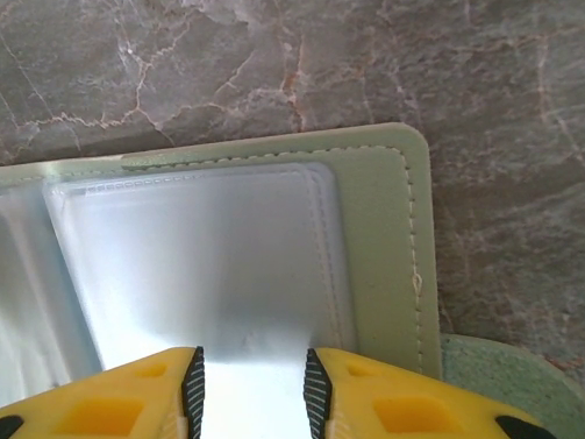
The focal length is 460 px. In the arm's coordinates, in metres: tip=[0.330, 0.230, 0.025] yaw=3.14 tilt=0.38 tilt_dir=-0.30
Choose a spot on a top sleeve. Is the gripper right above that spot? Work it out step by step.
Top sleeve: pixel (193, 257)
Going straight down, the gripper lands at: (265, 352)
Offset right in the picture ≈ -0.015 m
Offset up in the picture ≈ 0.020 m
Picture right, in the arm's axes = (cos(yaw), sin(yaw)) = (cos(3.14), sin(3.14)) = (-1.000, 0.002)
Picture up, in the arm's axes = (-sin(yaw), cos(yaw)) = (-0.002, -1.000)
Move = offset right × picture right + offset up × picture up = -0.015 × (-1.000, 0.002) + 0.020 × (-0.002, -1.000) = (0.015, -0.020) m
Target = tip + move = (0.330, 0.230) + (0.015, -0.020) = (0.345, 0.210) m
Distance to move = √(0.015² + (-0.020)²) = 0.025 m
Lined up (within 0.02 m)? 0.025 ≥ 0.02, so no
